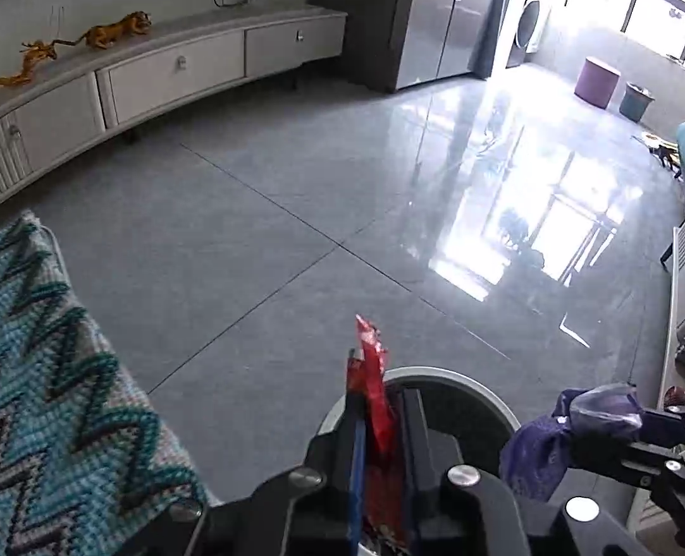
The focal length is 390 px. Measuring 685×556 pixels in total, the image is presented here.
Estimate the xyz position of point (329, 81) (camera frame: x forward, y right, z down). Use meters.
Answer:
(1.736, -0.080, -0.965)

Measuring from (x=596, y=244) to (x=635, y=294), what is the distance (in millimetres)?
220

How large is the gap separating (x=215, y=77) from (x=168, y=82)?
204 millimetres

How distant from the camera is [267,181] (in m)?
1.110

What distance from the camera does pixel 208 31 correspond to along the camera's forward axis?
1.121 meters

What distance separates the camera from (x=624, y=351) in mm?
794

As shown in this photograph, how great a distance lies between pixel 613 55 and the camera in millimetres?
2231

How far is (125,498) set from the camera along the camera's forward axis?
0.138 meters

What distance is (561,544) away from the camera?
52 mm

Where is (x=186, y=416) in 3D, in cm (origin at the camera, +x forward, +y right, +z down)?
(62.5, -28.4, 24.1)

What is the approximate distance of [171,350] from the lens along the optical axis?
0.712m

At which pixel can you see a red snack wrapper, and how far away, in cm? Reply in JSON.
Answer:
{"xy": [374, 405], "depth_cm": 9.8}

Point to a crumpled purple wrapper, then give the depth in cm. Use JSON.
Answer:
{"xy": [544, 447], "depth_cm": 13.9}

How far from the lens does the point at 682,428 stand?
130mm

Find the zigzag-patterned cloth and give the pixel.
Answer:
(38, 368)

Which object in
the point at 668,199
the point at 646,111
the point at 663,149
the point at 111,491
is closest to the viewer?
the point at 111,491

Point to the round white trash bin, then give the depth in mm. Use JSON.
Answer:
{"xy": [449, 380], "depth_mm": 428}

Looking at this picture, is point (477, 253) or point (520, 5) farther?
point (520, 5)

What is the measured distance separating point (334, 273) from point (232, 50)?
1.016 meters

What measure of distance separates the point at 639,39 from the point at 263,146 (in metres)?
3.165
